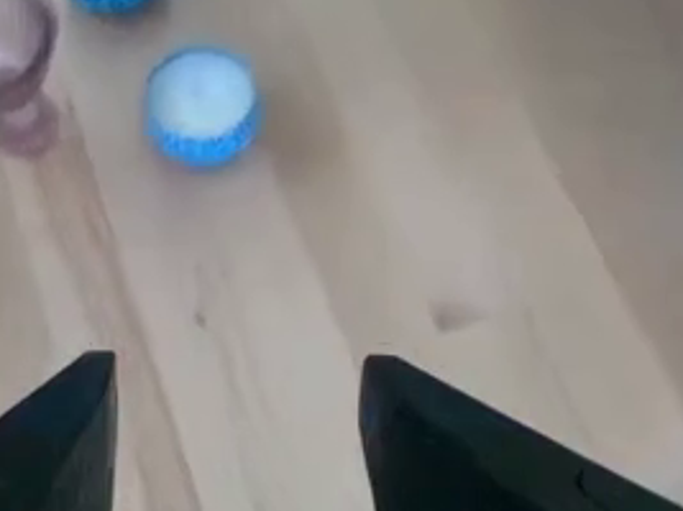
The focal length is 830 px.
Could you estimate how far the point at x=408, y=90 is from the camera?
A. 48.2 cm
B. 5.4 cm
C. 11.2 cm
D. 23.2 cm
A
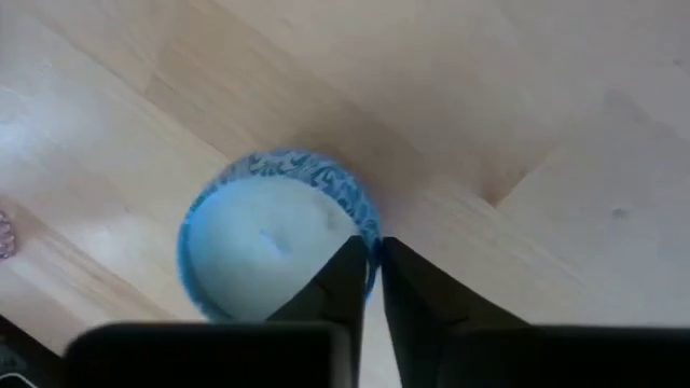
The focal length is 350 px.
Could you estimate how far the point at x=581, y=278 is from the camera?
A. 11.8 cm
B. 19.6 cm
A
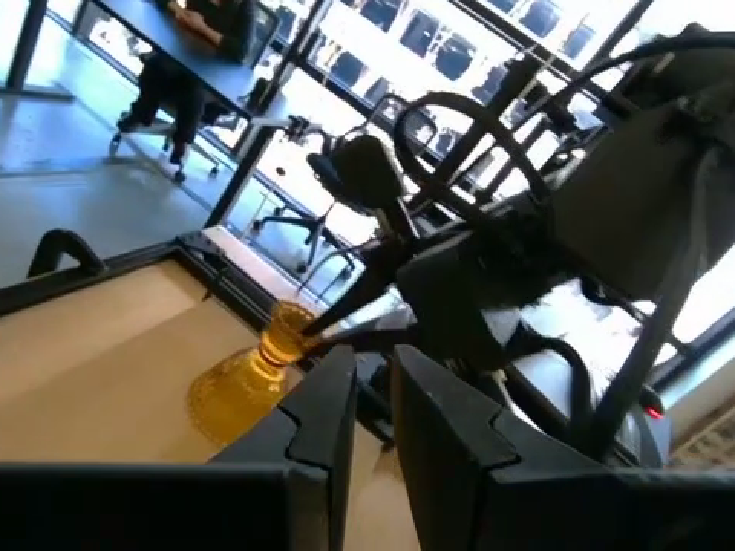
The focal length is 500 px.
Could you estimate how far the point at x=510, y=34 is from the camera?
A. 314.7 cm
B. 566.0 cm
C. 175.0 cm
A
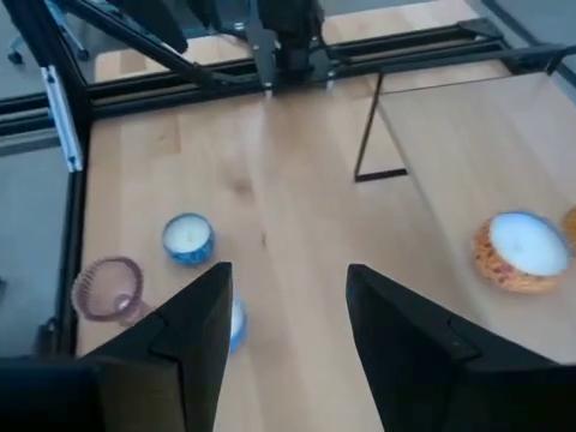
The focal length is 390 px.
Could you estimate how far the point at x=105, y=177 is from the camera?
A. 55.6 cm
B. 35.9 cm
A
